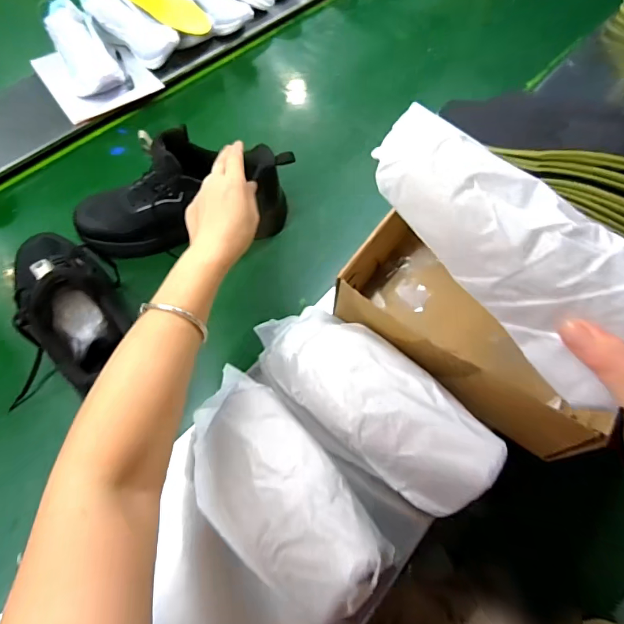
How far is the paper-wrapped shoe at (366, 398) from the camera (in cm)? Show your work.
Edges: (263, 322), (483, 493)
Actual size across the line of sight ≈ 28.2 cm
Size in pixels = √((483 − 263)² + (493 − 322)²) = 279 px
Focal length ≈ 420 px
Distance from the camera = focal length × actual size / size in pixels = 420 × 28.2 / 279 = 42.5 cm
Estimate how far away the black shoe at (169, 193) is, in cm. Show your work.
Edges: (72, 218), (282, 187)
Actual size across the line of sight ≈ 30.7 cm
Size in pixels = √((282 − 72)² + (218 − 187)²) = 212 px
Distance from the camera = focal length × actual size / size in pixels = 420 × 30.7 / 212 = 60.8 cm
